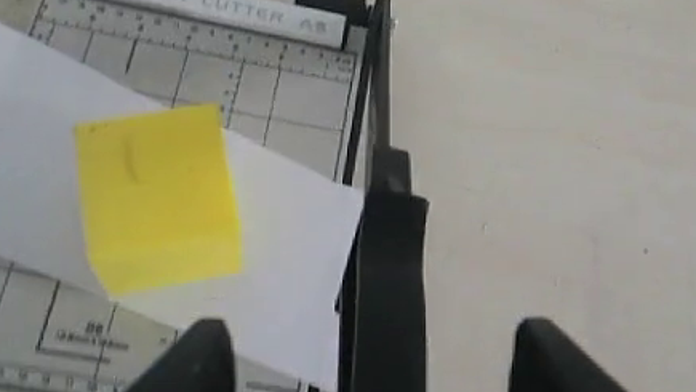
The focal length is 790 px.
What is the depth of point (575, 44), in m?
0.501
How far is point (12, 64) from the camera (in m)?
0.405
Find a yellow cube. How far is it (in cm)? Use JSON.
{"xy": [160, 216], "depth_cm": 32.3}
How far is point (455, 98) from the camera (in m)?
0.474
